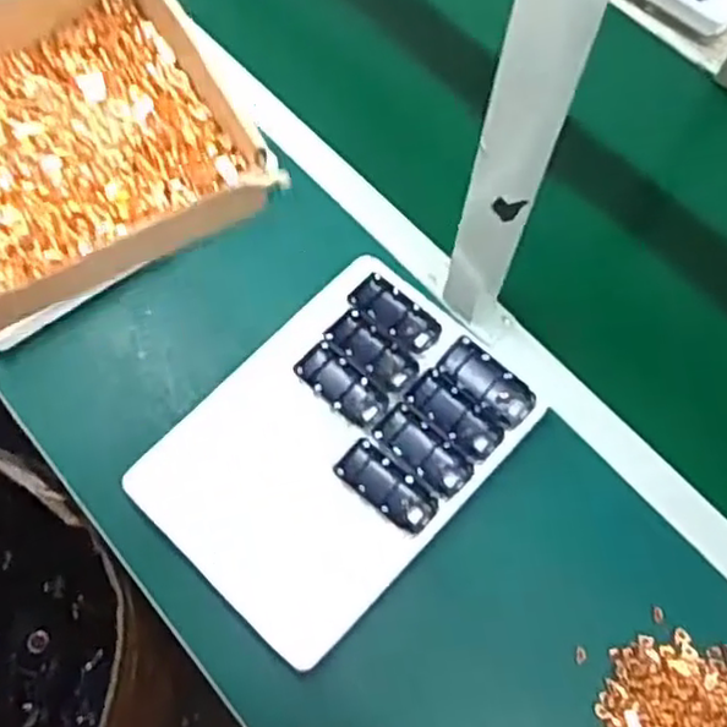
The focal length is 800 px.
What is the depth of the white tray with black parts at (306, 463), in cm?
71.9
